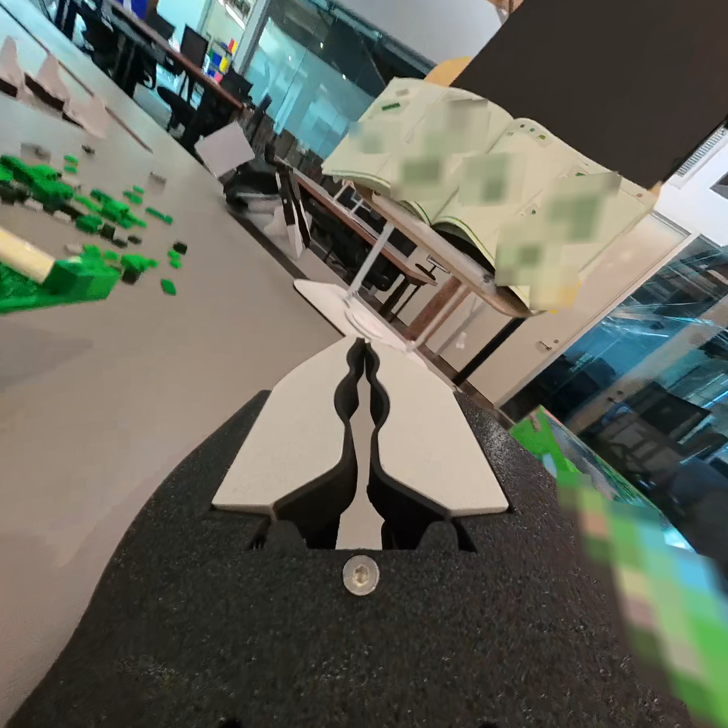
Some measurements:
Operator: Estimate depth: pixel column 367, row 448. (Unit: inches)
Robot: 10.2 inches
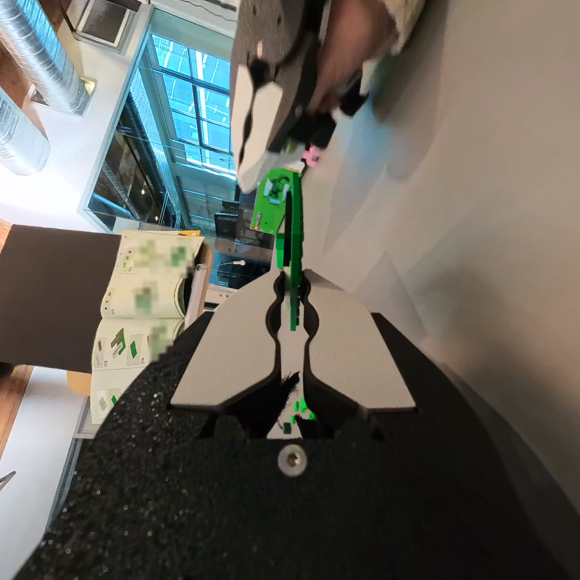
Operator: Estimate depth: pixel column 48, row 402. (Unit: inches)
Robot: 122.4 inches
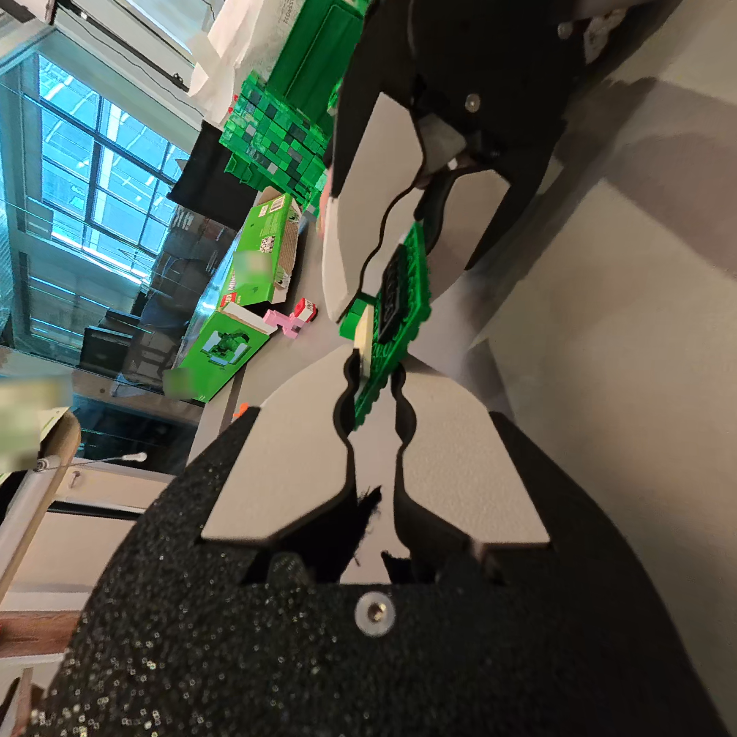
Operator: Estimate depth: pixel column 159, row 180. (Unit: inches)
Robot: 178.2 inches
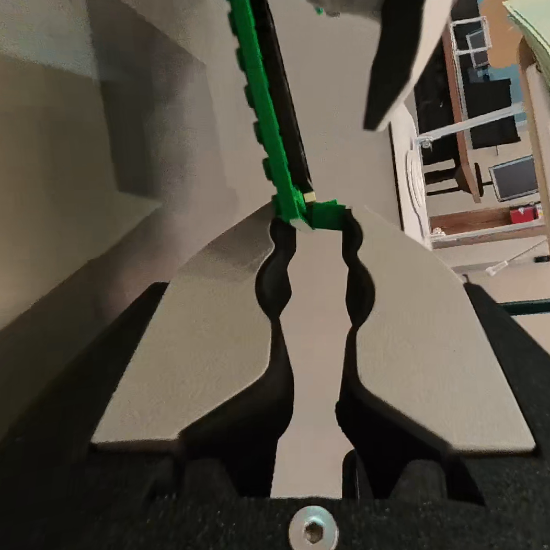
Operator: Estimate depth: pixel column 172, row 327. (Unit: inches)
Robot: 3.4 inches
